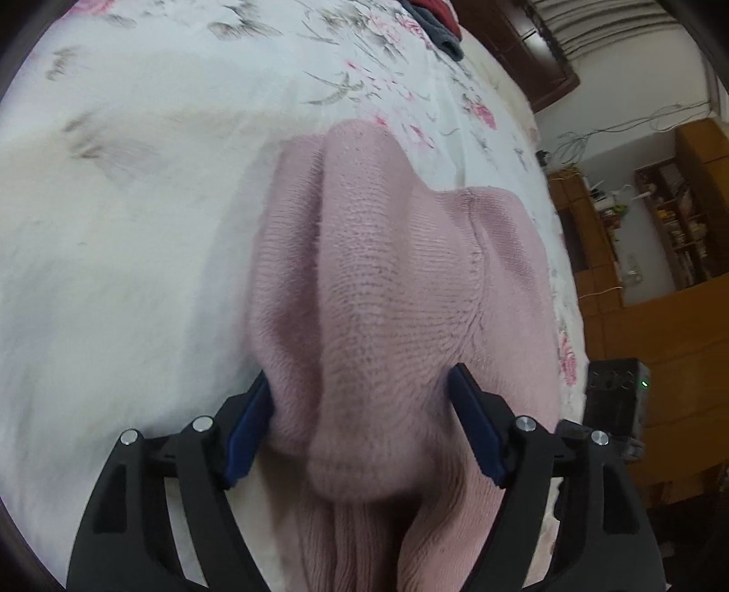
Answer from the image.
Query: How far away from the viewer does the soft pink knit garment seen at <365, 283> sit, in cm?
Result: Depth: 8.5 centimetres.
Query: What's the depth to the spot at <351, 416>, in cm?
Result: The spot at <351, 416> sits about 7.7 centimetres away.
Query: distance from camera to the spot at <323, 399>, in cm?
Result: I'd estimate 8.2 centimetres.
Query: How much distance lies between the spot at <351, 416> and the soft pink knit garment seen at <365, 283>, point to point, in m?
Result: 0.040 metres
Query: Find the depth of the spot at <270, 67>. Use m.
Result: It's 0.126 metres away.
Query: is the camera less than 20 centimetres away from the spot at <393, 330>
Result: yes
